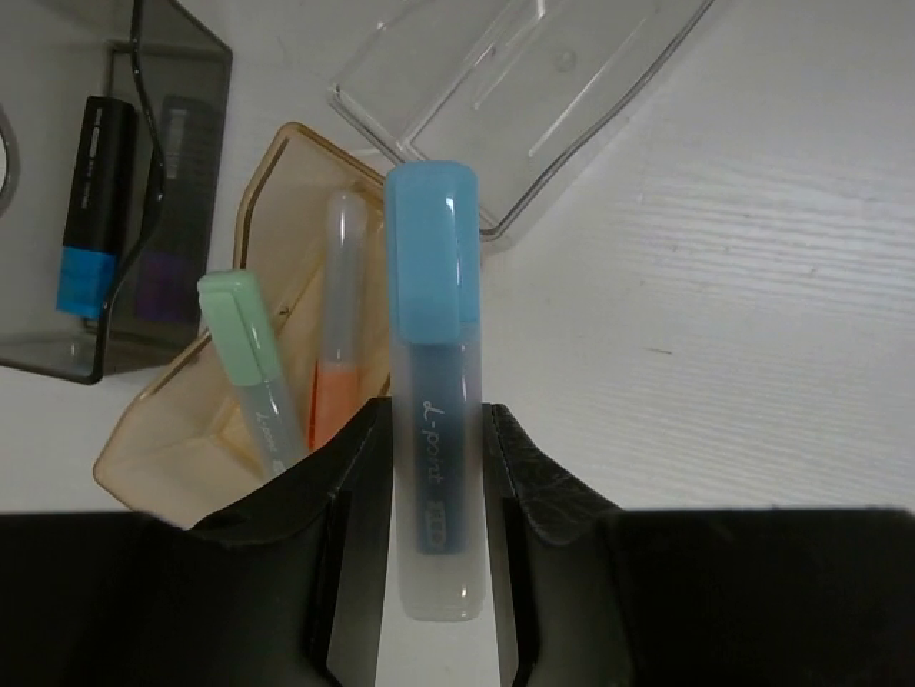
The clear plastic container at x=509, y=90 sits 24.3 cm from the camera.
